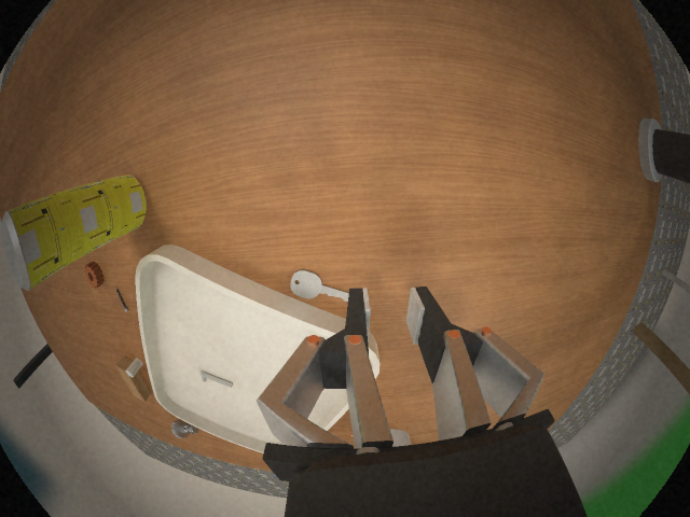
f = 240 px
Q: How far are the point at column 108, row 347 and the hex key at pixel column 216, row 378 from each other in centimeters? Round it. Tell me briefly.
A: roughly 25 cm
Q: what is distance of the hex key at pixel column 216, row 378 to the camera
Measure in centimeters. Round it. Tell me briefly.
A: 24 cm from the camera.
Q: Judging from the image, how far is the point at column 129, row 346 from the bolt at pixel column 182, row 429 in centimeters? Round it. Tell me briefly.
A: Close to 18 cm.
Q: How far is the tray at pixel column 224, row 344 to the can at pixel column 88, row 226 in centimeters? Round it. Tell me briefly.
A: Roughly 17 cm.
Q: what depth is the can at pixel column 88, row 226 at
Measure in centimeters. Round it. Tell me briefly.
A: Looks like 10 cm.
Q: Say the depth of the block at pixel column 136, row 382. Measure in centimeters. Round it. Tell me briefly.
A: Roughly 25 cm from the viewpoint.
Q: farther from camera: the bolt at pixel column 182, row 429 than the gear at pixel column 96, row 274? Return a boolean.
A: True
